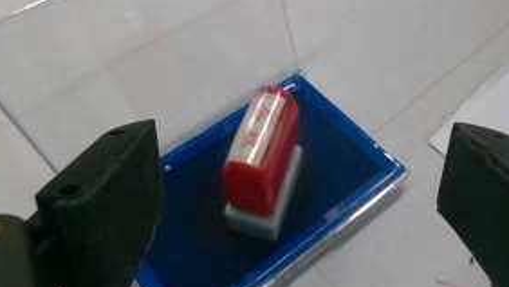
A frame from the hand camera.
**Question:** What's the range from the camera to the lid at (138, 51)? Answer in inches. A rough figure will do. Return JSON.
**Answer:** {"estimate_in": 8}

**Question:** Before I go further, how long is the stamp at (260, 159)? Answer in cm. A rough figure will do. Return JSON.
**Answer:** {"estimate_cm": 6}

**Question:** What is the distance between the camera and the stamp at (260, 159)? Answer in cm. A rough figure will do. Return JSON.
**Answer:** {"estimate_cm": 15}

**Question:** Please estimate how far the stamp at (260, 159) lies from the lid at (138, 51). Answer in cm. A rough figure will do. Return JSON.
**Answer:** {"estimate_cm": 11}

